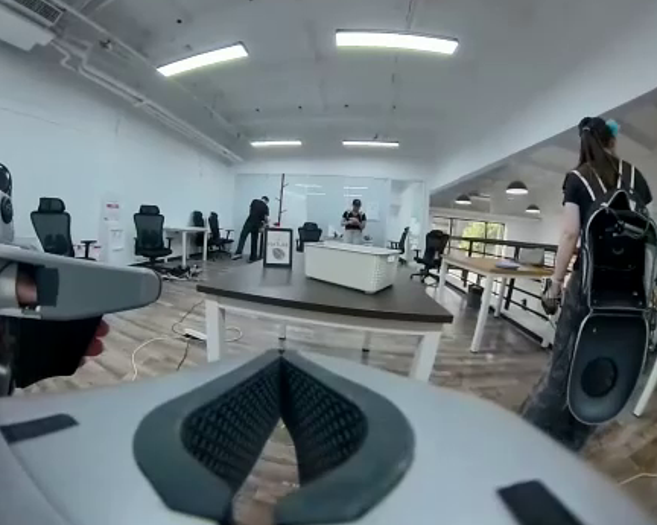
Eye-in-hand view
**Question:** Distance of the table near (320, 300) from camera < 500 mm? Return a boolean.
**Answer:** False

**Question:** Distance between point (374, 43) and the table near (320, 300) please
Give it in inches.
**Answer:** 99.1 in

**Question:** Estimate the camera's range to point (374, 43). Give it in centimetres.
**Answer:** Looks like 172.9 cm.

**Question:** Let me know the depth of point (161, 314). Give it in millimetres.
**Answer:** 1937 mm from the camera.

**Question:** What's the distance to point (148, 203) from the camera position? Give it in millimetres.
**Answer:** About 3322 mm from the camera.

